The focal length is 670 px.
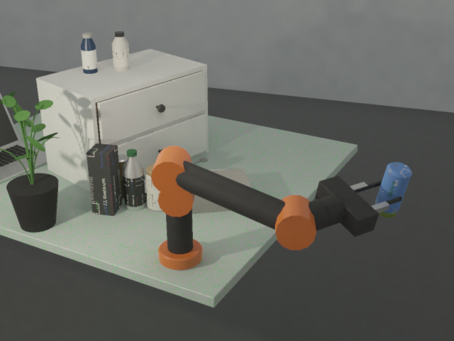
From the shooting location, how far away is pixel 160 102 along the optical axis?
2153 millimetres

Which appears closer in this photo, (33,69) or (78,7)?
(78,7)

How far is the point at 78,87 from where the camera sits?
6.767ft

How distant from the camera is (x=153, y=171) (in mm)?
1621

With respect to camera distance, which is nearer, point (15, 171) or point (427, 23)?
point (15, 171)

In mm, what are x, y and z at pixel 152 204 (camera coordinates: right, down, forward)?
(-225, 104, 2005)

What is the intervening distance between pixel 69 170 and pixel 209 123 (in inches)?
26.82

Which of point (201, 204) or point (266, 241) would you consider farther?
point (201, 204)

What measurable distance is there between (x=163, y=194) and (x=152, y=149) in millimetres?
564

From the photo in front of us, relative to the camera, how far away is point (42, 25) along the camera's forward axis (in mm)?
5938

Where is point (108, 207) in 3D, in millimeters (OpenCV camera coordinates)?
(-353, 108, 1979)

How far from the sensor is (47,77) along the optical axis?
2147 millimetres

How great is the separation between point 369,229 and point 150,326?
152.7 centimetres

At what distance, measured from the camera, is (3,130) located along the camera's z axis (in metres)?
2.42

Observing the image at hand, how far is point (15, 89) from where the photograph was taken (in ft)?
18.48

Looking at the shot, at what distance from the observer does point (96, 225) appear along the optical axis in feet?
6.37

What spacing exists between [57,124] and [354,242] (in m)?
1.83
